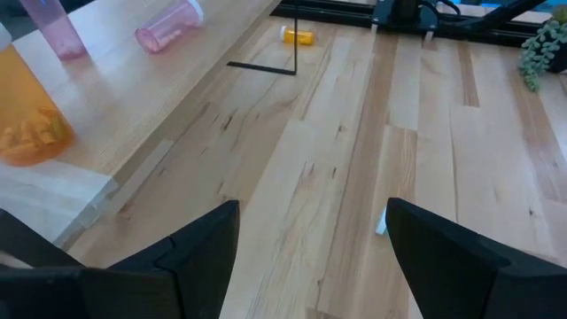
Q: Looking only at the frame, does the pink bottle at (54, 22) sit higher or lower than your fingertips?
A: The pink bottle at (54, 22) is higher in the frame.
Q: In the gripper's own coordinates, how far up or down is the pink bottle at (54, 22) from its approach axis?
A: A correction of 82 mm up.
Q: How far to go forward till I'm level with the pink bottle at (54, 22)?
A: Approximately 146 mm.
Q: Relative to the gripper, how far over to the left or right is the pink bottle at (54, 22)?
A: For the pink bottle at (54, 22): 190 mm to the left.
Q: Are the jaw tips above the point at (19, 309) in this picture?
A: Yes.
